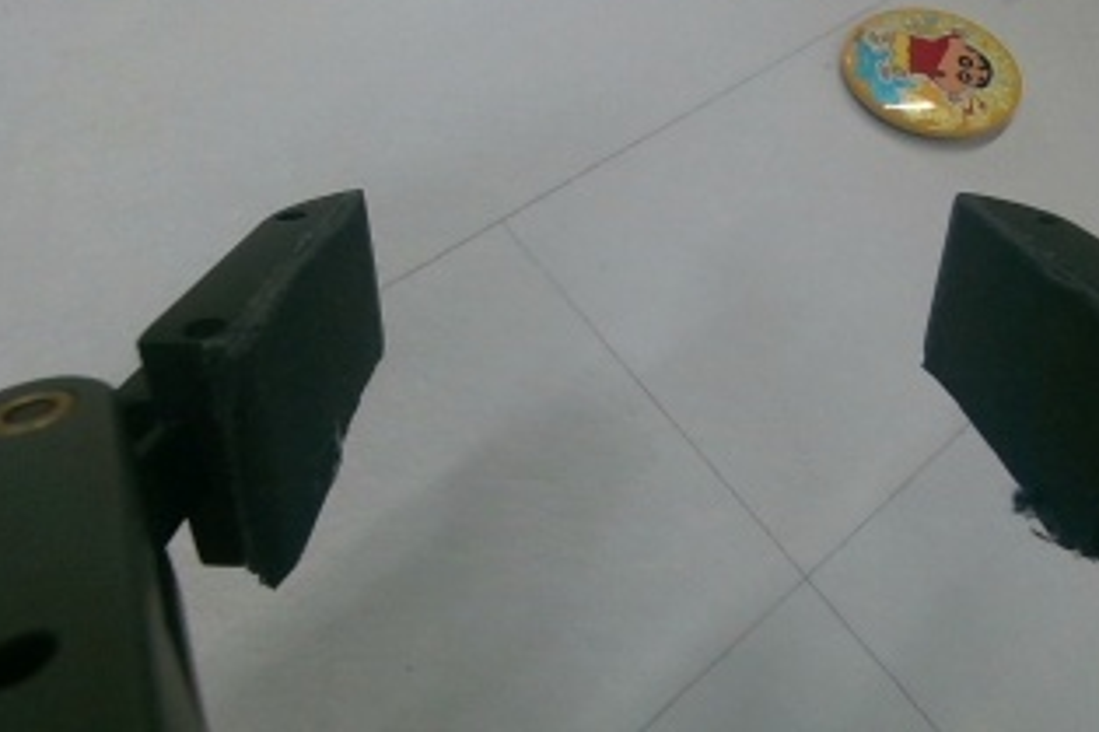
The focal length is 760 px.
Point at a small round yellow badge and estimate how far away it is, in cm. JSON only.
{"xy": [932, 75], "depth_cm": 18.5}
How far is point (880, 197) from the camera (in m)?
0.174
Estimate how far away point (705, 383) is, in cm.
14.8
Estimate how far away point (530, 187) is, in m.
0.168
